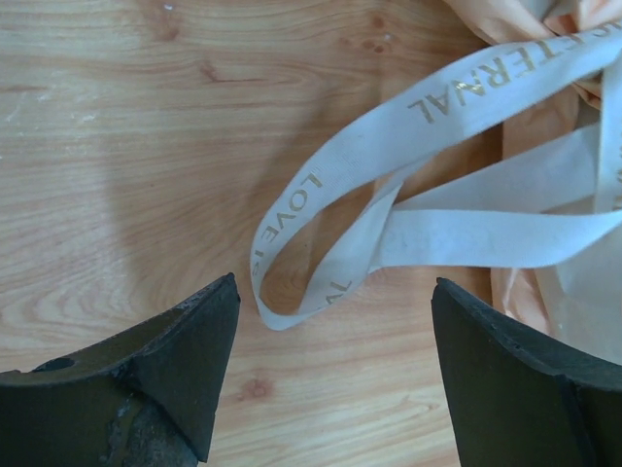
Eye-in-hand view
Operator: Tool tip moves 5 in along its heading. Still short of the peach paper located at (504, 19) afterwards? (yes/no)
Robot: no
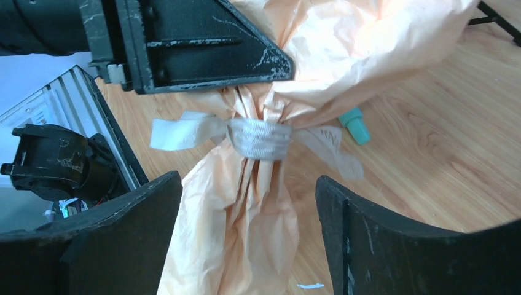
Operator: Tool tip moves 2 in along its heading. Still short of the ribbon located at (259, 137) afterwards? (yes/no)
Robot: no
